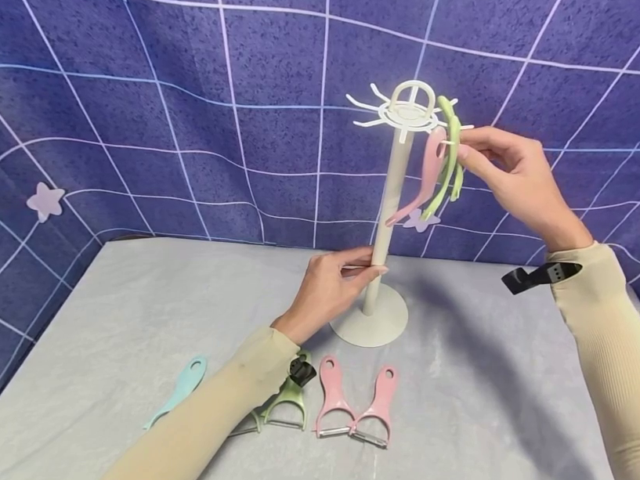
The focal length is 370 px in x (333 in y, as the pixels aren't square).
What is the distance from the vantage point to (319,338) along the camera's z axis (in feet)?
1.948

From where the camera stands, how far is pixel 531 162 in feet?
1.127

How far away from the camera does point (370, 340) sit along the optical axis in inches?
23.14

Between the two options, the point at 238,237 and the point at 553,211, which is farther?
the point at 238,237

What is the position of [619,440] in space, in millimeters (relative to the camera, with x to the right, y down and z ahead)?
(280, 208, 322)

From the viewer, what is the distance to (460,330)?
23.45 inches

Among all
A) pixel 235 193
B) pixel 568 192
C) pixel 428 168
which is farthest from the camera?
pixel 235 193

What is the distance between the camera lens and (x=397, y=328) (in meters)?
0.599

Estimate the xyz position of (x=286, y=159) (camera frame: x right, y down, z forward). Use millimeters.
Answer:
(-45, -121, 518)

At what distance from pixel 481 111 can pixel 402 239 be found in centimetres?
30.7

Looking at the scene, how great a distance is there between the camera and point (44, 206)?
615 millimetres

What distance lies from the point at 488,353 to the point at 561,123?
38.8 cm

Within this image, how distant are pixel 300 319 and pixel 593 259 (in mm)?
316

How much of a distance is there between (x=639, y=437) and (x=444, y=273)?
15.75 inches

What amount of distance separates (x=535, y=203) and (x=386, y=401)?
0.360 m

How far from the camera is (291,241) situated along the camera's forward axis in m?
0.701

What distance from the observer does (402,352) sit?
572 mm

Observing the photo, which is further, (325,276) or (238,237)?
(238,237)

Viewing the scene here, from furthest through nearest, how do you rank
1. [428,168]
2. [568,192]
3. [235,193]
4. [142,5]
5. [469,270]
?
[469,270], [235,193], [568,192], [142,5], [428,168]

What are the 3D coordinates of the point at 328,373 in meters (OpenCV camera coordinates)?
(0.013, 0.218, 0.549)

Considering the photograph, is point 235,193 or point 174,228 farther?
point 174,228

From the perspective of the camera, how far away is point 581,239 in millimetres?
336

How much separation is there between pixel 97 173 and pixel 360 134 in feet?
1.387
